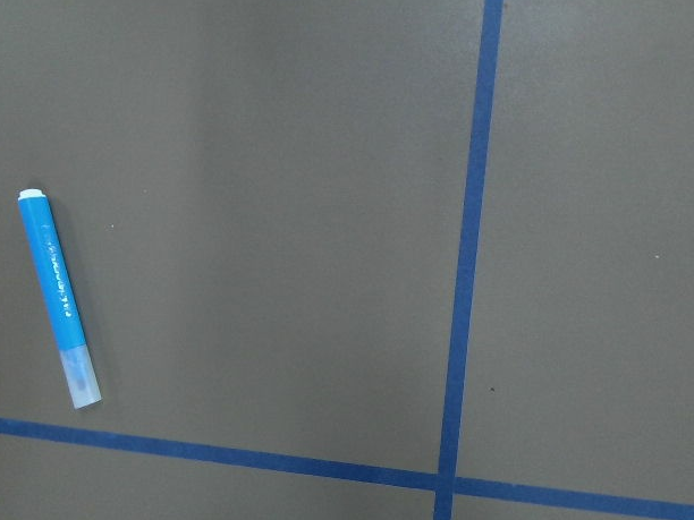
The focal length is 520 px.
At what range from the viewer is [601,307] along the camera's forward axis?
28.8 centimetres

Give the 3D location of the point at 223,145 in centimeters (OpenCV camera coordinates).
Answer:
(-7.3, -6.8, 30.9)

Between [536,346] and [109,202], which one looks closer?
[536,346]

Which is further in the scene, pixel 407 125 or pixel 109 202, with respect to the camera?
pixel 109 202

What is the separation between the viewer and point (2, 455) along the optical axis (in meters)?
0.329

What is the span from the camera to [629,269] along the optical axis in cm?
28.6

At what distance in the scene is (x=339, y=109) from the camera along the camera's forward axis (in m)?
0.301

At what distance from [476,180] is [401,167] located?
0.043 metres

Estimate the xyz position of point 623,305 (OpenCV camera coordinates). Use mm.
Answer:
(152, 25, 287)

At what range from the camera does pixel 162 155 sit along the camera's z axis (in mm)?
314

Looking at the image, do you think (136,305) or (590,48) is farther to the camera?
(136,305)

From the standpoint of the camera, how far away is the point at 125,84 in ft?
1.035

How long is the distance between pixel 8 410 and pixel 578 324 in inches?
13.69

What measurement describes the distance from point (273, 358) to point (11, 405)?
17.1 cm

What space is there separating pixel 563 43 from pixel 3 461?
1.373ft

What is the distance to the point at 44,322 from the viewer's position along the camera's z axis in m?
0.324

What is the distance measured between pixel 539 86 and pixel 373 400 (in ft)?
0.657

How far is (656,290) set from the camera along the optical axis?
11.21 inches

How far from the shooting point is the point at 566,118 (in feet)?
0.944

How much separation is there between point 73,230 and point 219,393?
0.441 ft

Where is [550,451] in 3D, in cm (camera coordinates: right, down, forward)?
(11.4, 10.7, 29.3)
